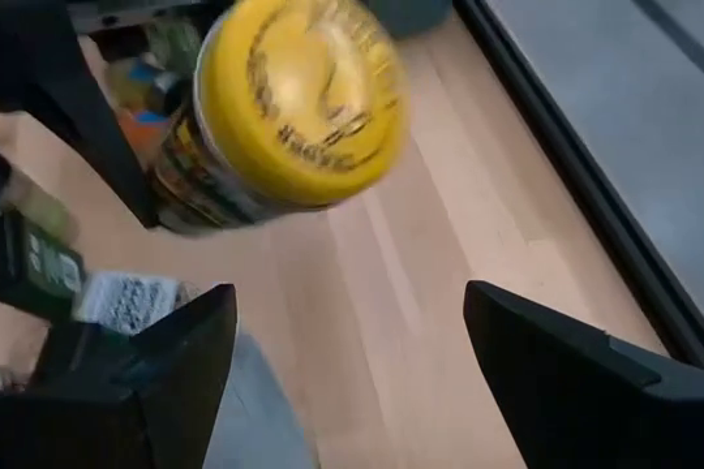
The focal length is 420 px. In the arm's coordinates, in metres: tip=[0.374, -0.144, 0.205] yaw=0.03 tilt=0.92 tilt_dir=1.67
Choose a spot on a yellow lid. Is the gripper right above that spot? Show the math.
Yellow lid: at (295, 97)
Spot straight below the gripper: (349, 420)
Error right in the picture ≈ -0.009 m
Error up in the picture ≈ 0.035 m
Picture right, in the arm's axes = (cos(yaw), sin(yaw)) = (cos(0.03), sin(0.03)) = (1.000, 0.030)
Picture up, in the arm's axes = (-sin(yaw), cos(yaw)) = (-0.030, 1.000)
Move = error right × picture right + error up × picture up = -0.009 × (1.000, 0.030) + 0.035 × (-0.030, 1.000) = (-0.010, 0.035) m
Target = tip + move = (0.374, -0.144) + (-0.010, 0.035) = (0.364, -0.109) m
Length of the move = √((-0.010)² + 0.035²) = 0.036 m
Lined up (within 0.02 m)? 0.036 ≥ 0.02, so no
